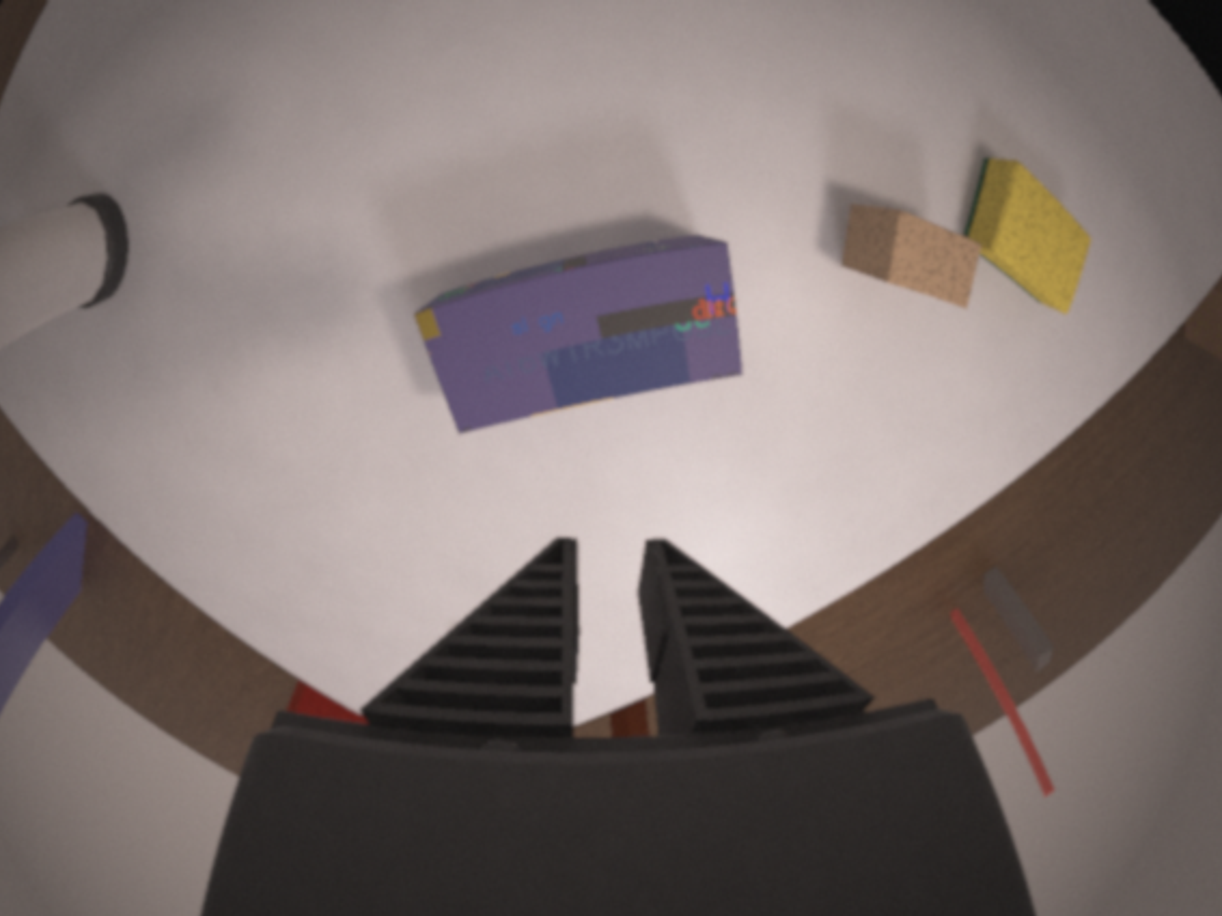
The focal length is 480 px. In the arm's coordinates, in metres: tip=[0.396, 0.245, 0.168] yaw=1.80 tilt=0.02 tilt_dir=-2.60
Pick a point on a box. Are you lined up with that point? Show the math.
Box: at (585, 330)
Going straight down, the gripper lands at: (588, 355)
Gap right in the image ≈ -0.002 m
Gap up in the image ≈ 0.012 m
Image right, in the arm's axes = (cos(yaw), sin(yaw)) = (cos(1.80), sin(1.80)) = (-0.227, 0.974)
Image up, in the arm's axes = (-sin(yaw), cos(yaw)) = (-0.974, -0.227)
Move = gap right × image right + gap up × image up = -0.002 × (-0.227, 0.974) + 0.012 × (-0.974, -0.227) = (-0.011, -0.005) m
New position = tip + move = (0.396, 0.245) + (-0.011, -0.005) = (0.385, 0.240) m
Distance to move = √((-0.011)² + (-0.005)²) = 0.012 m
Lined up (within 0.02 m)? 0.012 < 0.02, so yes
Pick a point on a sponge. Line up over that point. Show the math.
Sponge: at (1022, 238)
Going straight down, the gripper lands at: (588, 355)
Gap right in the image ≈ 0.276 m
Gap up in the image ≈ 0.115 m
Image right, in the arm's axes = (cos(yaw), sin(yaw)) = (cos(1.80), sin(1.80)) = (-0.227, 0.974)
Image up, in the arm's axes = (-sin(yaw), cos(yaw)) = (-0.974, -0.227)
Move = gap right × image right + gap up × image up = 0.276 × (-0.227, 0.974) + 0.115 × (-0.974, -0.227) = (-0.175, 0.243) m
New position = tip + move = (0.396, 0.245) + (-0.175, 0.243) = (0.221, 0.488) m
Distance to move = √((-0.175)² + 0.243²) = 0.299 m
Lined up to begin with (within 0.02 m)? 0.299 ≥ 0.02, so no
